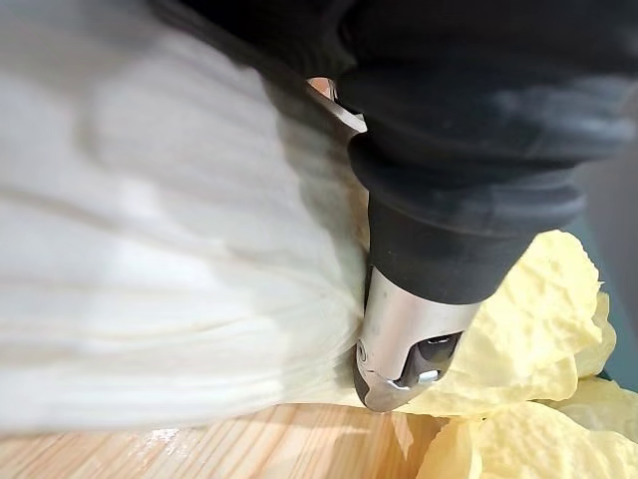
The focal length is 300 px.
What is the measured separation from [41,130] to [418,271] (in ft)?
0.280

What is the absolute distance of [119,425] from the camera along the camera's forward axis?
8.3 centimetres

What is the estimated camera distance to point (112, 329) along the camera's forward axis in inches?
2.82

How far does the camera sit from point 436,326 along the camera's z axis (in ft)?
0.233

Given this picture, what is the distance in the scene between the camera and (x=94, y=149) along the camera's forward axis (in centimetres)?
6.7

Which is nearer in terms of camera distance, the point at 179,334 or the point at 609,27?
the point at 609,27

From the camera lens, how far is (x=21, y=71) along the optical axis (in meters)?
0.061

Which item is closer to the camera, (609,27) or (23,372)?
(609,27)

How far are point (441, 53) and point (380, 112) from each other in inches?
0.56

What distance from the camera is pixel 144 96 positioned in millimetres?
71

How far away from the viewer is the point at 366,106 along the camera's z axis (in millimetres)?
63

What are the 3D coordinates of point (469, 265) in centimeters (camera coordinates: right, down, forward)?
(3.2, 0.4, 6.8)

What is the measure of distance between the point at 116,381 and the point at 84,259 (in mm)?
34

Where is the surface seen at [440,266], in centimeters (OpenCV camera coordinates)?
(2.5, 0.4, 6.7)

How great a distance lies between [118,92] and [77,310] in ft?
0.165

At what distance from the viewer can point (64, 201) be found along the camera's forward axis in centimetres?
6.5

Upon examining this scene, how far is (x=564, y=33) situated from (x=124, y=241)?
9.2 centimetres

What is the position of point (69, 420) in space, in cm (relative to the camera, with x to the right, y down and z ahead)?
(-6.6, 4.4, 7.6)

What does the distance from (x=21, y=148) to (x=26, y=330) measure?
3.8cm

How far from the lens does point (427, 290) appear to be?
6.6cm
